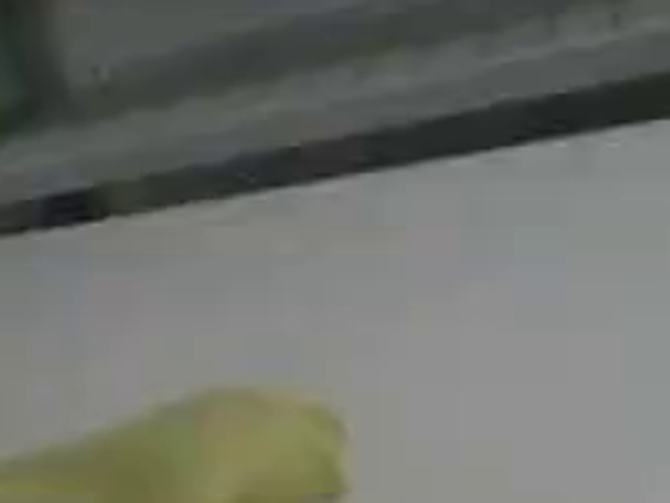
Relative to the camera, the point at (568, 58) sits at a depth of 99.8 centimeters.
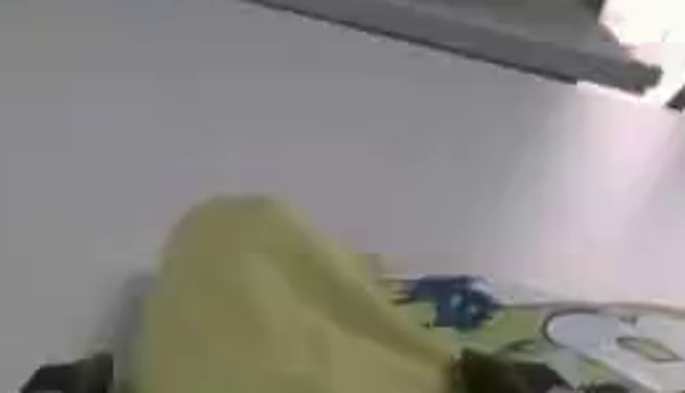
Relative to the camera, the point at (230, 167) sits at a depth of 37.1 centimeters.
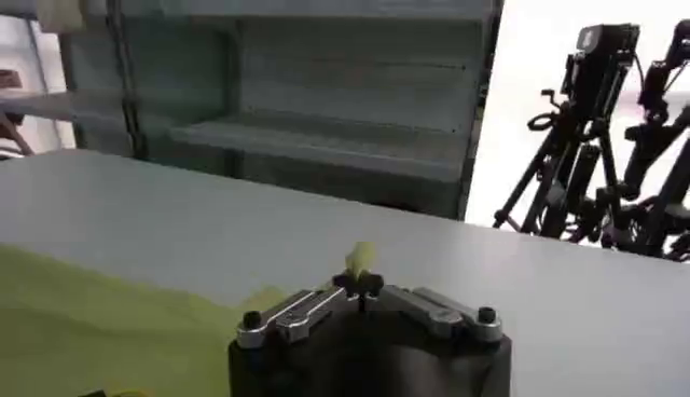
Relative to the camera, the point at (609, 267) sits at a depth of 37.6 centimeters.
